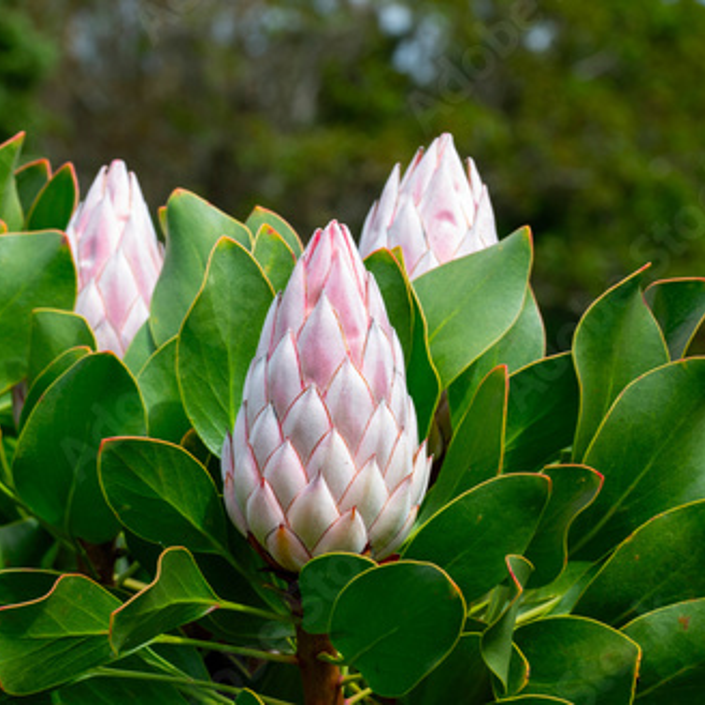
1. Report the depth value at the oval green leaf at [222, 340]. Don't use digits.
sixty-five centimetres
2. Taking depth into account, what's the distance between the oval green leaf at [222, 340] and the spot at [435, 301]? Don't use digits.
nine centimetres
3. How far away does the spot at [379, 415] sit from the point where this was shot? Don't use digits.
fifty-nine centimetres
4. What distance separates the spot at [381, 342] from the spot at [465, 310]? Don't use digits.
eight centimetres
